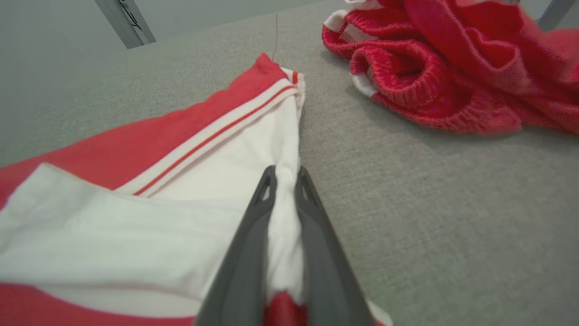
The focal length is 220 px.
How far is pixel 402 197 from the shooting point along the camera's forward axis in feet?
0.357

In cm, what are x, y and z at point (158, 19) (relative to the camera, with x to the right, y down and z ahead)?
(-29.3, -32.0, 49.4)

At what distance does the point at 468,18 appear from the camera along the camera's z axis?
10.0 centimetres

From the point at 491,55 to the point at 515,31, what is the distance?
13 millimetres

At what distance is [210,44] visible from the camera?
22.7 centimetres

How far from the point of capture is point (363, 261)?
95 millimetres

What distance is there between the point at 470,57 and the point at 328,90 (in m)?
0.083

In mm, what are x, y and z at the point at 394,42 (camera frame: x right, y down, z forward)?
(63, -70, 130)

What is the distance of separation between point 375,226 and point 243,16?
1.930ft

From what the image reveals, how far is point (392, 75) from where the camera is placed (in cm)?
13.2

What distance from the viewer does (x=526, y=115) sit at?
0.360 ft

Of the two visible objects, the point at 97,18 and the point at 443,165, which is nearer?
the point at 443,165

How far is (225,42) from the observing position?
0.736ft

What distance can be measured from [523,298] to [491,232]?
0.088 feet

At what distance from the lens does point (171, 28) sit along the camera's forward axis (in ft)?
1.687

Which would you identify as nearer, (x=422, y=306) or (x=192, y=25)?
(x=422, y=306)

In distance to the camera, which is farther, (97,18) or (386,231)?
(97,18)

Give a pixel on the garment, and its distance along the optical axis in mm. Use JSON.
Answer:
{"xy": [158, 217], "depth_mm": 107}
